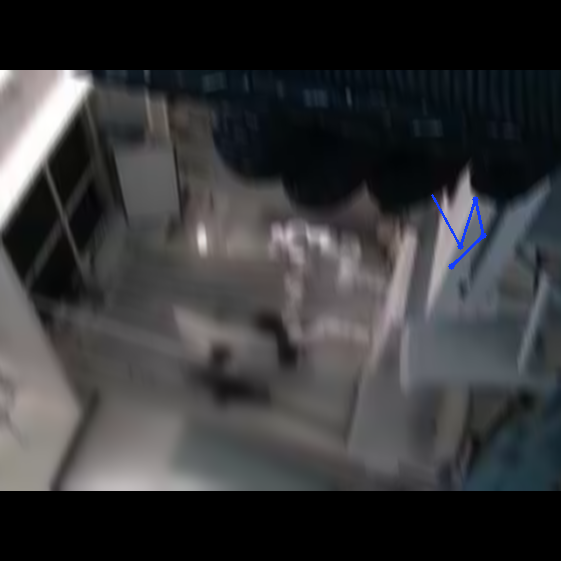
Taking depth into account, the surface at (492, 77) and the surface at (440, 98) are 0.3 in apart.
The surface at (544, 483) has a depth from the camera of 7.8 in.
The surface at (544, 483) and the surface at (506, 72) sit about 6.0 in from each other.
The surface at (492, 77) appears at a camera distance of 3.2 in.
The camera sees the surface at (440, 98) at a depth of 3.4 in.
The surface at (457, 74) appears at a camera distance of 3.3 in.
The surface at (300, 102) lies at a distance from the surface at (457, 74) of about 0.8 in.
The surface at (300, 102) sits 3.7 in from the camera.
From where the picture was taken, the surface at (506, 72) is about 3.2 in away.
